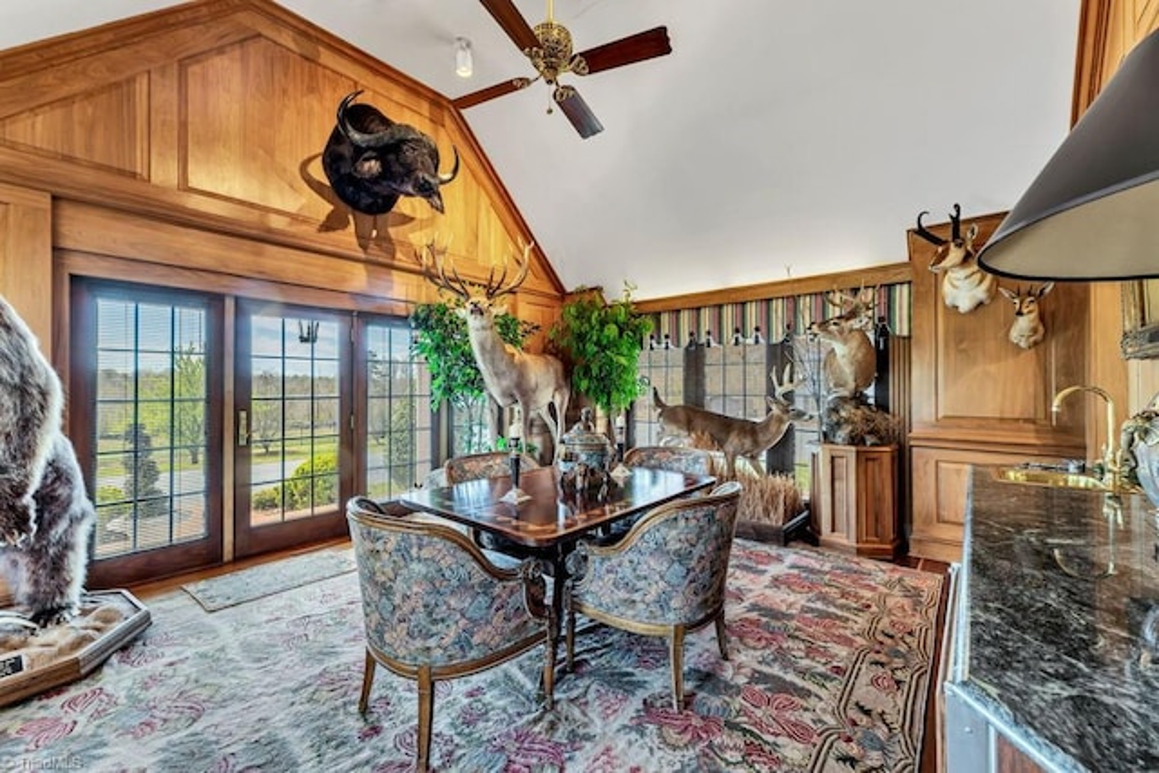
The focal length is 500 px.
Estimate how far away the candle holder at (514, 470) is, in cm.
260.2
